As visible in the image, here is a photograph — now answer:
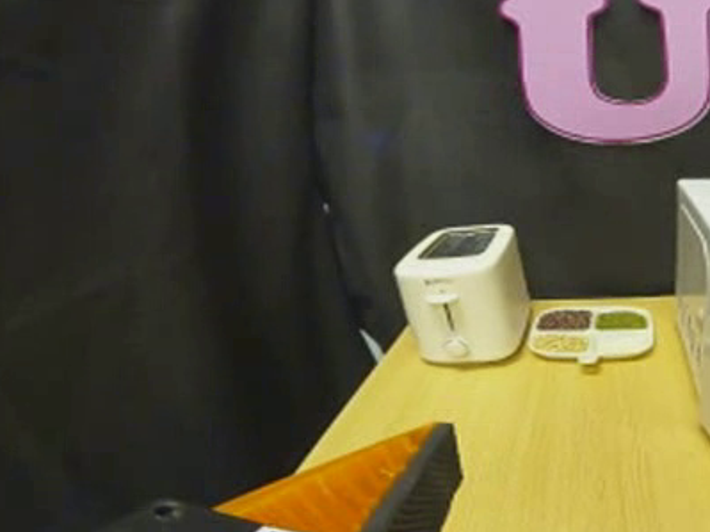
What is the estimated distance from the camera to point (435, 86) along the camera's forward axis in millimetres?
762

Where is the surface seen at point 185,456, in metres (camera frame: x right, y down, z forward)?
(-0.260, 0.288, 0.733)

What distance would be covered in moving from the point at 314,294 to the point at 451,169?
1.012ft

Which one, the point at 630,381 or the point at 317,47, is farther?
the point at 317,47

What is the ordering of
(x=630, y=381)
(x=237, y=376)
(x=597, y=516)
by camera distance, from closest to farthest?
1. (x=597, y=516)
2. (x=630, y=381)
3. (x=237, y=376)

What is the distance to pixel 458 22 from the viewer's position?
71.7 centimetres

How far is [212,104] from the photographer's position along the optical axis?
2.356ft

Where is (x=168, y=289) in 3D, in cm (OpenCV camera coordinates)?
(-24.7, 3.6, 71.0)

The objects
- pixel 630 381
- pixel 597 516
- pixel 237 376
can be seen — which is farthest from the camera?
pixel 237 376

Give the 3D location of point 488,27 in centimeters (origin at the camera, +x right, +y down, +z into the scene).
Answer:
(16.0, -36.9, 70.1)

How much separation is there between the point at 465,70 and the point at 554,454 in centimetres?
57.0

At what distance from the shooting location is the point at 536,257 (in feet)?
2.59

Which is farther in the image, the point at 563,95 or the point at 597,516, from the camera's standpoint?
the point at 563,95

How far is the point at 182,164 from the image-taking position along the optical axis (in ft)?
2.30

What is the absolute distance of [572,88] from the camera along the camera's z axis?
2.234 ft

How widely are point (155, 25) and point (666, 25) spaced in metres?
0.66

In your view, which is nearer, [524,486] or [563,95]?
[524,486]

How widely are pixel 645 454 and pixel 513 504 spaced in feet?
0.44

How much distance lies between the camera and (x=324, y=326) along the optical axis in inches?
36.63

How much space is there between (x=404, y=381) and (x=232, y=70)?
1.667ft

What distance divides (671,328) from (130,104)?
75.7 cm

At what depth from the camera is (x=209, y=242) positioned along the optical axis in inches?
29.50

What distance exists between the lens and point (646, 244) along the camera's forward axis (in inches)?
28.03
